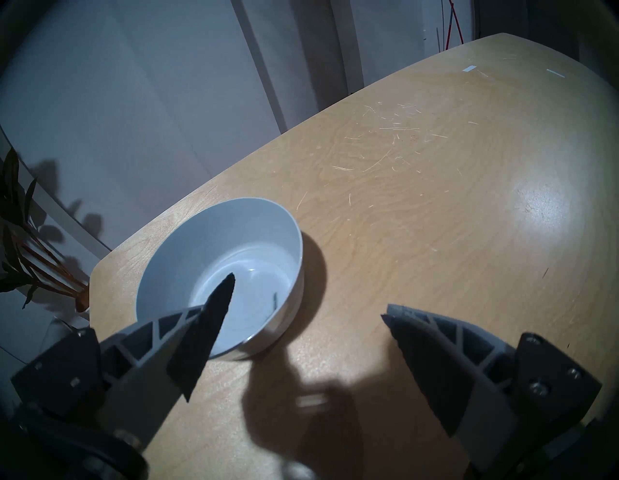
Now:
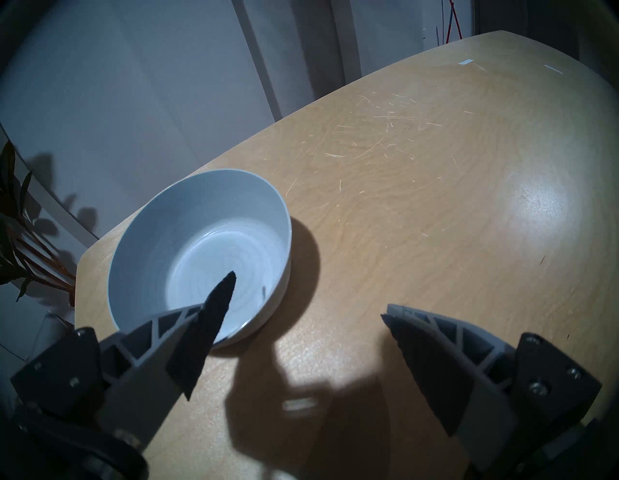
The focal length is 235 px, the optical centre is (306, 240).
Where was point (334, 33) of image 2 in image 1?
[335, 37]
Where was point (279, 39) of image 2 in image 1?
[281, 44]
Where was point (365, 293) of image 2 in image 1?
[378, 306]
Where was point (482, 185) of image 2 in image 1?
[488, 198]
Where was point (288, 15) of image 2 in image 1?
[289, 20]
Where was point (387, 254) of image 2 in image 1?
[398, 268]
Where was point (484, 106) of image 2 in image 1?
[489, 116]
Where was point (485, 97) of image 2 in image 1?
[489, 106]
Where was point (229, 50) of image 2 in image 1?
[232, 57]
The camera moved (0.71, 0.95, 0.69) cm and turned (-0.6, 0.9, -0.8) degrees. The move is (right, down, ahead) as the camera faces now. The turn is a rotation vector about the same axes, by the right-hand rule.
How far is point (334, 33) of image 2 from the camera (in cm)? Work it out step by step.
Match in image 1: (335, 37)
Lens distortion: too large to triangulate
Depth by eye: about 148.3 cm
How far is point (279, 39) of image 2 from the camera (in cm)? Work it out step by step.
Match in image 1: (281, 44)
Lens distortion: too large to triangulate
Depth by eye: about 131.1 cm
